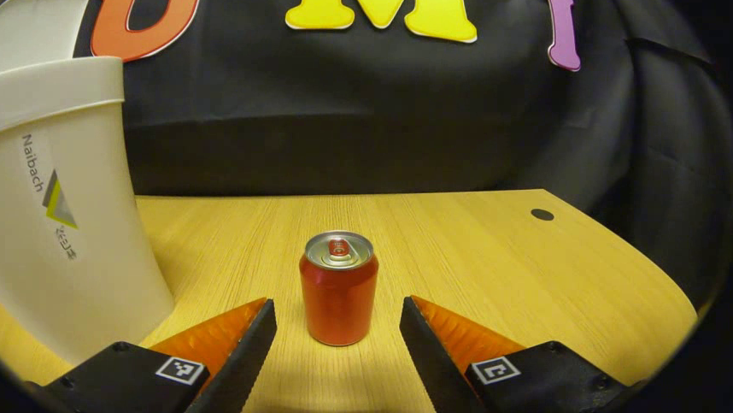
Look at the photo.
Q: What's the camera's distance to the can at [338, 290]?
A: It's about 6.9 in away.
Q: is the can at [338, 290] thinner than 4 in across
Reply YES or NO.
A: YES
